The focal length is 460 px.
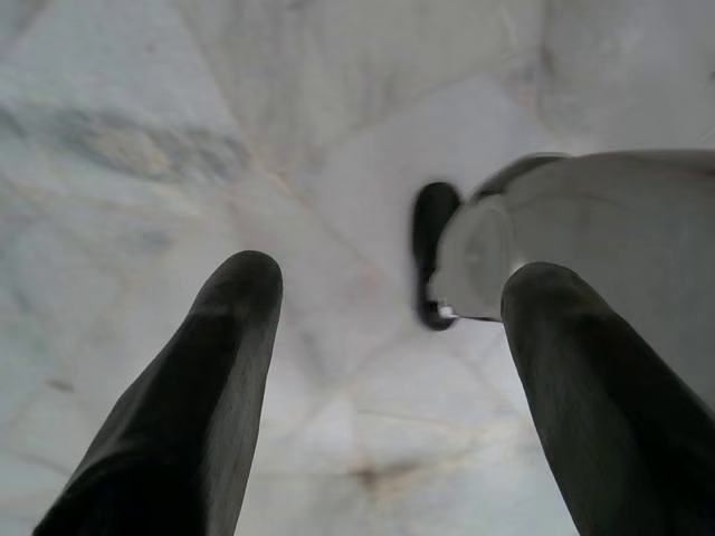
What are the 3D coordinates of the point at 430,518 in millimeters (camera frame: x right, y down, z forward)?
(108, 385, 678)

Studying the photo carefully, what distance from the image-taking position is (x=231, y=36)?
59.7 cm

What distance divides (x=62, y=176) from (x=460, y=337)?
60.0 cm

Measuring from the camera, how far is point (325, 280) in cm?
63.6

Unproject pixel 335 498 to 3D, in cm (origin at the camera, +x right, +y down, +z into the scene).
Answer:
(-3.5, 35.7, 68.4)

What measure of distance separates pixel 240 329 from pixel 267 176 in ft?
1.878

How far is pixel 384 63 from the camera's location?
0.593 m

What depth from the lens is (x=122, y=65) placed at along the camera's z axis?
607mm

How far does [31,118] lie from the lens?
2.046 feet

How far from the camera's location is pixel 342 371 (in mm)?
656

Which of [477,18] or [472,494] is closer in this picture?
[477,18]

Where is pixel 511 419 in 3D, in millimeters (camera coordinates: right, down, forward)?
(220, 226, 653)

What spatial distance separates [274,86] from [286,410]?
0.456 metres

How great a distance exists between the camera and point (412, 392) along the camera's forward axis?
655mm

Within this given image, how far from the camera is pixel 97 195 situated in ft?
2.070

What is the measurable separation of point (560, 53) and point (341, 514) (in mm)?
723

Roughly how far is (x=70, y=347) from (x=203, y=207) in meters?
0.297

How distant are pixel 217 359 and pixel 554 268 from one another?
0.070 meters

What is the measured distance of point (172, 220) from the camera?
63.1 centimetres
